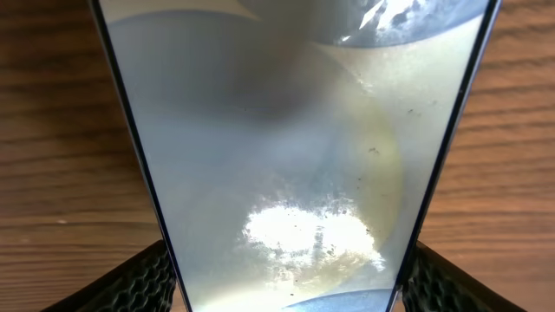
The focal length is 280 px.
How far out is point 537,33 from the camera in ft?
0.238

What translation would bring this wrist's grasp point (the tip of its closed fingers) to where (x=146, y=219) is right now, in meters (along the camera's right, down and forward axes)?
(-0.049, -0.010, 0.012)

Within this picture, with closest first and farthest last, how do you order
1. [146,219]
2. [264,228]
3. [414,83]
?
[414,83], [264,228], [146,219]

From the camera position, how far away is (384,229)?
0.080 meters

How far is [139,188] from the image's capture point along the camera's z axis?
95 millimetres

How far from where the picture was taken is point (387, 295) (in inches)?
3.65

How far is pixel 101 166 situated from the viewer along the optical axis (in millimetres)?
88

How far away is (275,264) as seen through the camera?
0.086m

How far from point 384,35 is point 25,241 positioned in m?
0.142

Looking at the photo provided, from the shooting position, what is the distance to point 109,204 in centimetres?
9.9

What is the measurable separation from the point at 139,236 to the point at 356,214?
8.7cm

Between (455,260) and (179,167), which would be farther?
(455,260)

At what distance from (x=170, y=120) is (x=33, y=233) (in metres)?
0.089

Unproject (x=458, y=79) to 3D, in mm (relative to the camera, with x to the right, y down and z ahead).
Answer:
(37, -16, 58)

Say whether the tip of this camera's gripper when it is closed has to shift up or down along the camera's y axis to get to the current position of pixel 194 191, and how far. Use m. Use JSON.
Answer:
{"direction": "up", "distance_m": 0.025}

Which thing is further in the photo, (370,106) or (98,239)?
(98,239)

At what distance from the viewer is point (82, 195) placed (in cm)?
9.5

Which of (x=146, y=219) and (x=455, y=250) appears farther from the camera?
(x=455, y=250)

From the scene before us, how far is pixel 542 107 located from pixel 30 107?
0.150 metres

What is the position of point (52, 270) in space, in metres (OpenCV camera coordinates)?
(-0.100, 0.050, 0.123)

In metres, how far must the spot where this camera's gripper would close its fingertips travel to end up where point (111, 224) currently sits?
0.064

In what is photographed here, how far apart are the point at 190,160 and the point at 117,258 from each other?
8.4 cm

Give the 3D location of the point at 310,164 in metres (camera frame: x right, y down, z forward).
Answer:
(0.008, 0.002, 0.068)

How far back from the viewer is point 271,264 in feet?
0.281

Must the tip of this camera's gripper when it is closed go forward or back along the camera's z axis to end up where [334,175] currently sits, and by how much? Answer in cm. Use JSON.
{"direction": "back", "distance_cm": 2.5}

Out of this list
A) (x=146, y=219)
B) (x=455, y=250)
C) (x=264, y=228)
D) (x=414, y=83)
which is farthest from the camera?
(x=455, y=250)
